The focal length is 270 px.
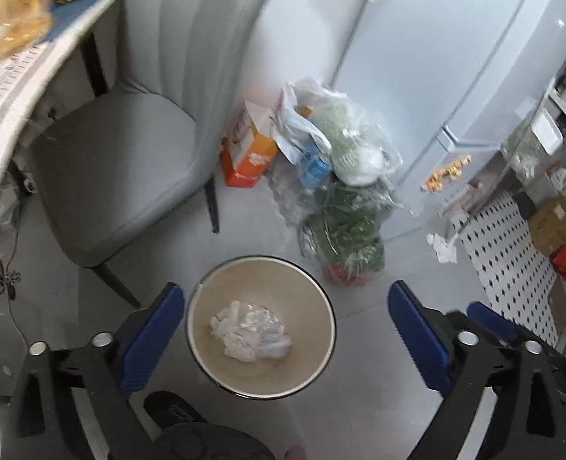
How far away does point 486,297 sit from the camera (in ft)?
3.519

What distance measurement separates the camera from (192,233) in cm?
89.2

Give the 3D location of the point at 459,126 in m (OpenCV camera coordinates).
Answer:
(0.438, -0.248, 0.511)

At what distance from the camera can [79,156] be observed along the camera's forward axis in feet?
1.412

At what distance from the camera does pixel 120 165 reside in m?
0.448

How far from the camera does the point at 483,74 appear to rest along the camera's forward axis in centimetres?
39.1

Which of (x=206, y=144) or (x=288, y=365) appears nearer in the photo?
(x=206, y=144)

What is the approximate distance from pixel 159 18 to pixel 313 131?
20.47 inches

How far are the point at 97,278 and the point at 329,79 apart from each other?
3.695 feet

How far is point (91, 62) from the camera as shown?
45.4 centimetres

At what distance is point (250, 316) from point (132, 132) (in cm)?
50.4

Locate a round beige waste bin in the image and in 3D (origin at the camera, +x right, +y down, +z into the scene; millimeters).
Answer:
(216, 371), at (-106, 228, 373)

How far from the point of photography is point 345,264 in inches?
32.09

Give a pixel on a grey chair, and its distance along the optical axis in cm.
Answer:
[121, 168], 44.6 cm

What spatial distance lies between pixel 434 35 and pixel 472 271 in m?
1.178

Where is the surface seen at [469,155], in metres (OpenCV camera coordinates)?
(0.577, -0.218, 0.645)

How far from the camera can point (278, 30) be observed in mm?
673

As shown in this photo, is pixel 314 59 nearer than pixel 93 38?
No
